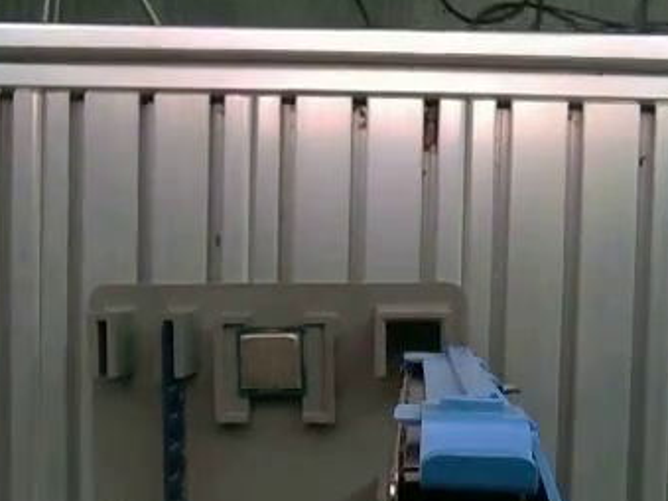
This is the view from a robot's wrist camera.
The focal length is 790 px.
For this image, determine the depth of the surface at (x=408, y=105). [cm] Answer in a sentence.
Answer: I'd estimate 44.0 centimetres.
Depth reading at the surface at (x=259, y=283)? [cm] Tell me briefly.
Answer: Somewhere near 43.9 centimetres.
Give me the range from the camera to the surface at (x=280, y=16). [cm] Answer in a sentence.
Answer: The camera is 130.9 centimetres from the surface at (x=280, y=16).
